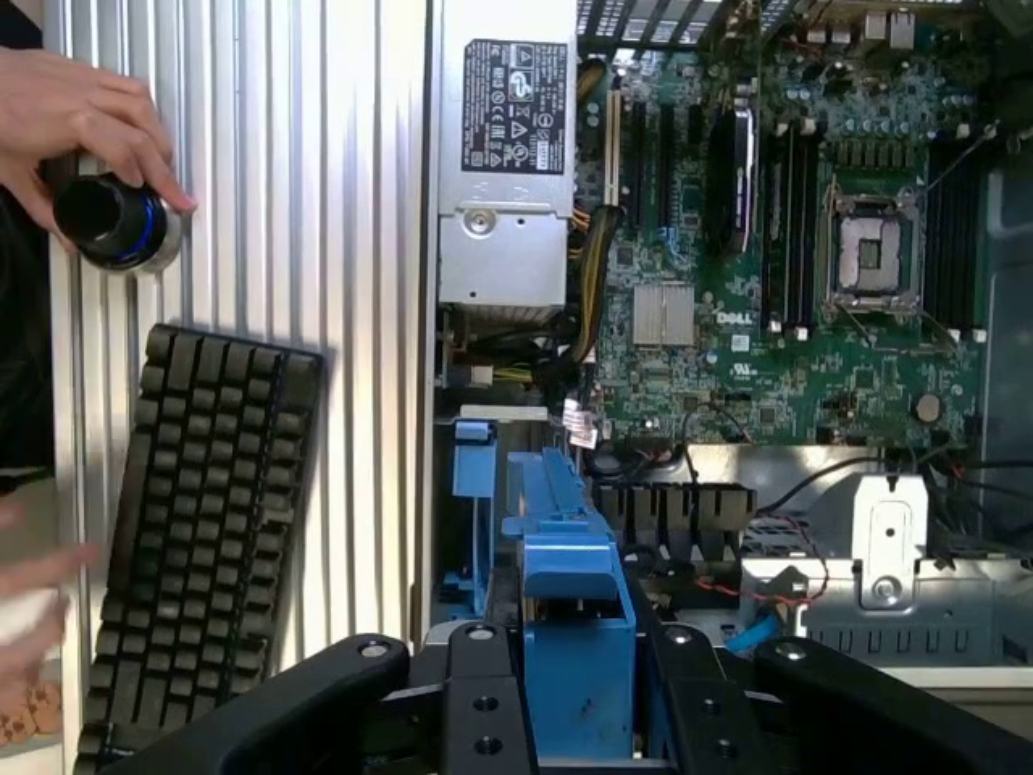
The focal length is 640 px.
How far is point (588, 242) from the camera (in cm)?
37.9
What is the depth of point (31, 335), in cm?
49.6
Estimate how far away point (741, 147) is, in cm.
39.3
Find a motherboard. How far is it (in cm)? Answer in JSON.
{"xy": [809, 273], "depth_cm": 46.1}
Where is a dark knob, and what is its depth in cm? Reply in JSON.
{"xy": [110, 217], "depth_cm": 41.8}
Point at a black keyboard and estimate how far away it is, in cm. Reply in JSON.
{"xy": [200, 517], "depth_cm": 44.6}
